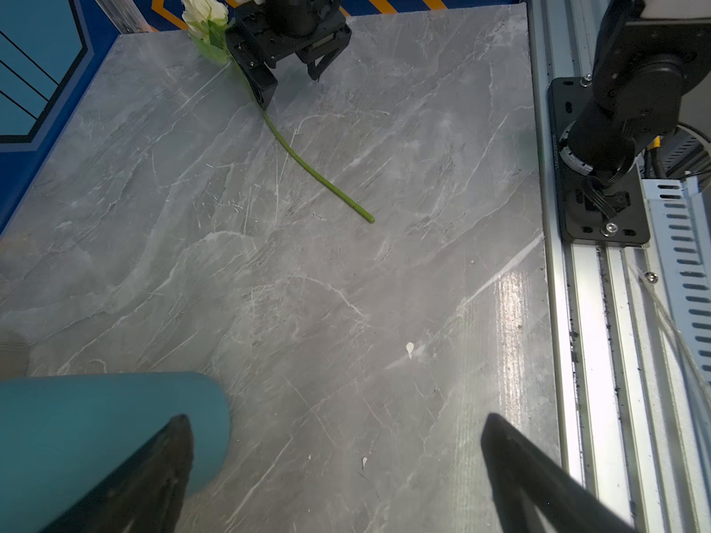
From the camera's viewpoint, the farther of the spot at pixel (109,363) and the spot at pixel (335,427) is the spot at pixel (109,363).
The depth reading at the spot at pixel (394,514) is 0.25 m.
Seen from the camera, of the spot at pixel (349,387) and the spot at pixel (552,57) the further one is the spot at pixel (552,57).
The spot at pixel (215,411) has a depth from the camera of 0.26 m.
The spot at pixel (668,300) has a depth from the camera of 0.28 m.
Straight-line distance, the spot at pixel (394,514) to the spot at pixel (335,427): 0.08 m.
